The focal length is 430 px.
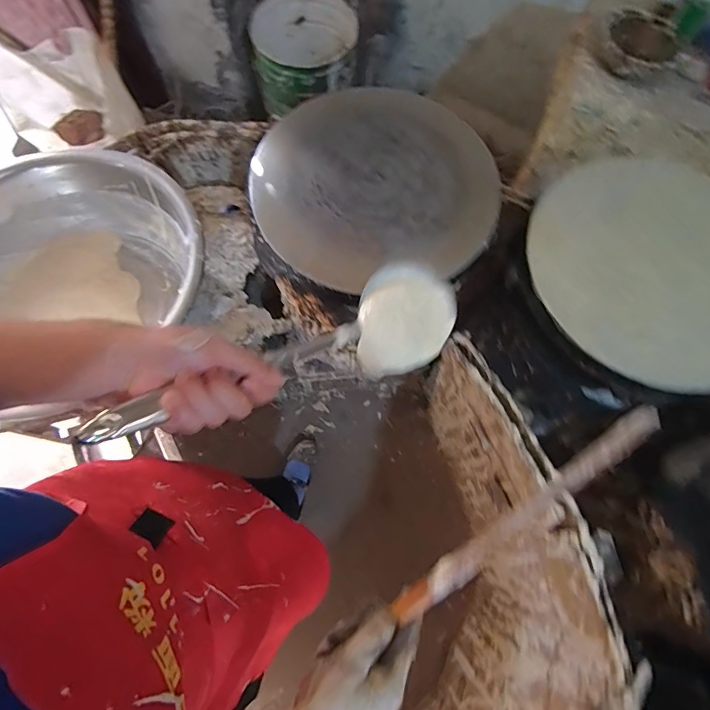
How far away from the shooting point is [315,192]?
0.663 metres

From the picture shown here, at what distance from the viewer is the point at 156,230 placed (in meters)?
0.917

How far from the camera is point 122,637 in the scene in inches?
10.34

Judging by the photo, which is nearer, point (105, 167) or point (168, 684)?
point (168, 684)

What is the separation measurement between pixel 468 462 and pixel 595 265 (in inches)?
26.79

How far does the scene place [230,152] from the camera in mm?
1007

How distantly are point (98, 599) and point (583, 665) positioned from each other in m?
0.672

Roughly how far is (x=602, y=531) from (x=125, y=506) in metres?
0.789

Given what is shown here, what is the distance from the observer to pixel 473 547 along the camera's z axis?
0.429m

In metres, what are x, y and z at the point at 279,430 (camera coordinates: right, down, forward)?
(-0.248, 0.250, 1.427)

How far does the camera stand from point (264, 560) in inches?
23.49

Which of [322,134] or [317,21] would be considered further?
[317,21]

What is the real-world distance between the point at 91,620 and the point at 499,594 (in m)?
1.024

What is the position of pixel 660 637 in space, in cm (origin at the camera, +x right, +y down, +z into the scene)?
(59.4, 54.9, 84.0)

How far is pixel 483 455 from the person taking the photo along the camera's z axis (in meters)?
0.969

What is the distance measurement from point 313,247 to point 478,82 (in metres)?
1.319

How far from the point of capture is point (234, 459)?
1401mm

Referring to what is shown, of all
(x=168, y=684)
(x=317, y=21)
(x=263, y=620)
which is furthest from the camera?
(x=317, y=21)

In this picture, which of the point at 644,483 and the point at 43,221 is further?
the point at 43,221

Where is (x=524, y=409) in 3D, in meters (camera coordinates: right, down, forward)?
(0.334, 0.107, 0.851)

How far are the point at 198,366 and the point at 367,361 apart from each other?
0.629 feet

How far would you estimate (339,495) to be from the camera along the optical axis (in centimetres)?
136.8

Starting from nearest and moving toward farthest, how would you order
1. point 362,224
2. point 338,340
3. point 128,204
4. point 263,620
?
point 338,340
point 263,620
point 362,224
point 128,204
